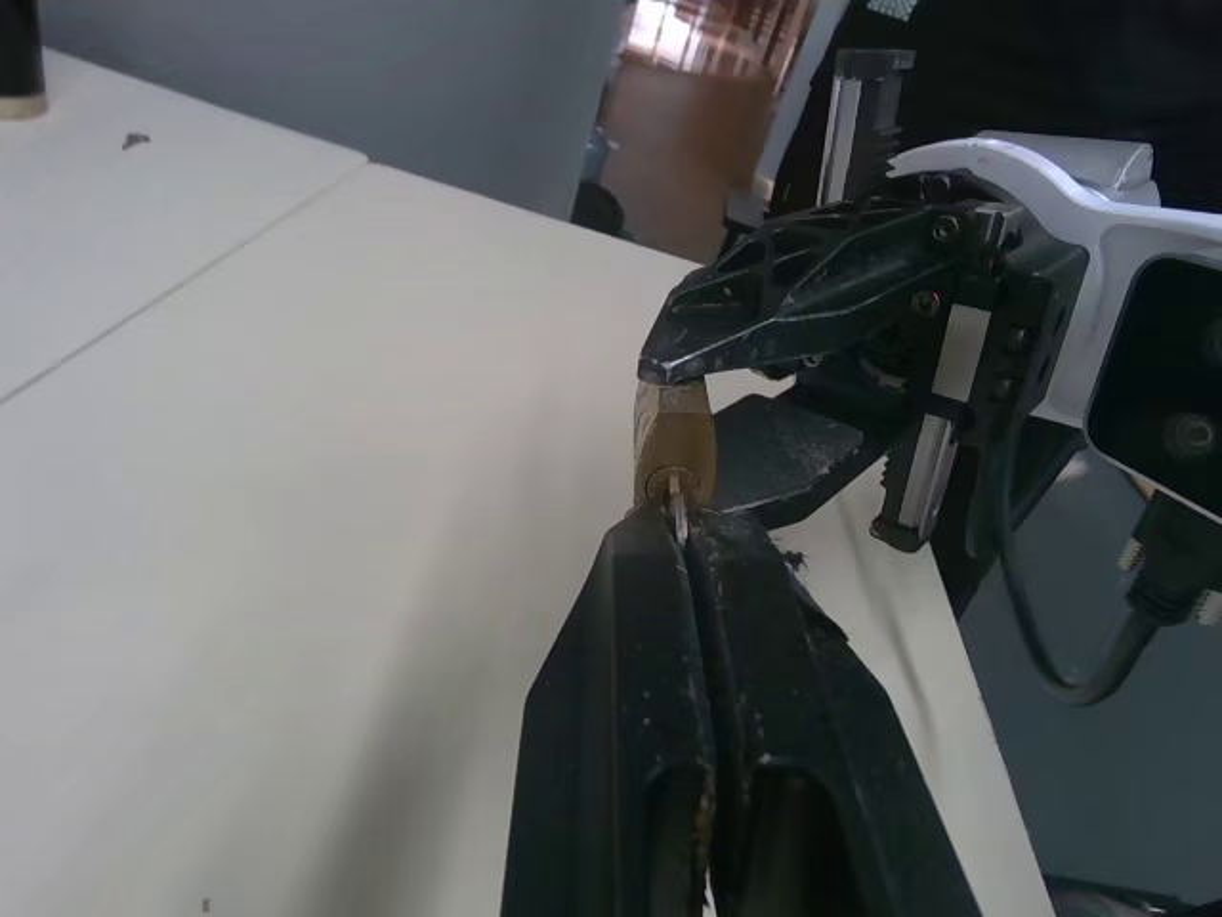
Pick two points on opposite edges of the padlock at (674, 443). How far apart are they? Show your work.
True size ≈ 1.1 cm
Edge pixels: (634, 443), (715, 443)
Apparent size = 715 - 634 = 81 px
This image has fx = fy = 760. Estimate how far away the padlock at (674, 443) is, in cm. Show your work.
Depth = focal length × true size / apparent size = 760 × 1.1 / 81 = 10.3 cm
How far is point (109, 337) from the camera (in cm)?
30.6
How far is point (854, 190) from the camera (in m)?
0.179
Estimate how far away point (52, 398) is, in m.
0.270
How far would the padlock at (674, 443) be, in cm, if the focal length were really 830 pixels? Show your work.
Depth = focal length × true size / apparent size = 830 × 1.1 / 81 = 11.3 cm
